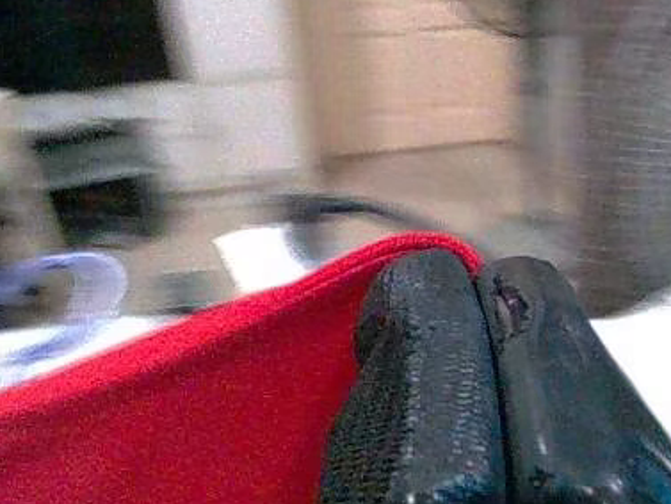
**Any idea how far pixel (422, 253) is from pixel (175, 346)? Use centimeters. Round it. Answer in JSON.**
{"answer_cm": 4}

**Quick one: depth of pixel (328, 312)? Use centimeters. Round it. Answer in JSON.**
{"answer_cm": 10}

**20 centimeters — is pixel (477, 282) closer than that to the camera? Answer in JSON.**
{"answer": true}

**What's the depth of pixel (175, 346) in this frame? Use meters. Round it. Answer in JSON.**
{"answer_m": 0.10}

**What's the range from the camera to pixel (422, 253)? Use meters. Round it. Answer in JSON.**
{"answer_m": 0.09}

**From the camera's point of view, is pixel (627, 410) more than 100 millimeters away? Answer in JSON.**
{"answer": false}

